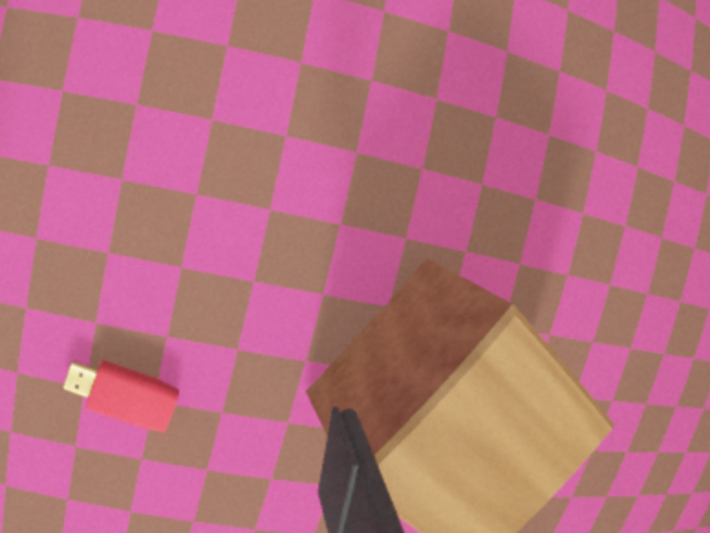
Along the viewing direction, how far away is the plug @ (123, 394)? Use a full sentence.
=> The depth at the plug @ (123, 394) is 14.1 centimetres.
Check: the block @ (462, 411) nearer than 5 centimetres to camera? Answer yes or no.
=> No
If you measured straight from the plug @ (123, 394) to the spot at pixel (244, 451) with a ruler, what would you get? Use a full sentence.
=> The straight-line distance between the plug @ (123, 394) and the spot at pixel (244, 451) is 3.9 centimetres.
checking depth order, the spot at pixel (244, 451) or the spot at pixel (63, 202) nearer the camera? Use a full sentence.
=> Of the spot at pixel (244, 451) and the spot at pixel (63, 202), the one in front from the camera's view is the spot at pixel (63, 202).
